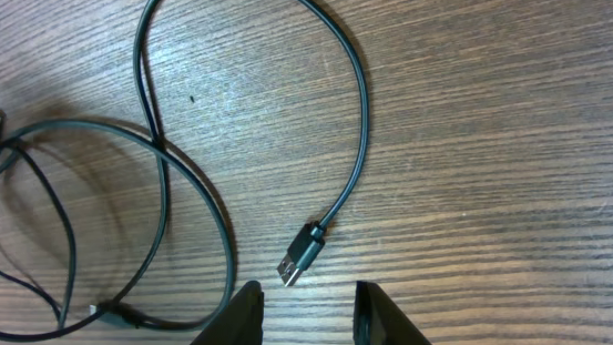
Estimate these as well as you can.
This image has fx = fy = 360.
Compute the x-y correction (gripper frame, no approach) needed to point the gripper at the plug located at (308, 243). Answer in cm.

0.3 to the left, 3.4 down

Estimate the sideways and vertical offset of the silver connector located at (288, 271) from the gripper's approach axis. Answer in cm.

1.3 to the left, 5.5 down

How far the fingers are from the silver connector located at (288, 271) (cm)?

9.3

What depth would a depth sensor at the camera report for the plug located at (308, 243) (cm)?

17.2

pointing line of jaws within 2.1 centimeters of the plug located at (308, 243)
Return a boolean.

false

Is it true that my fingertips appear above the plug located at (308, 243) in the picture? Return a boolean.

false

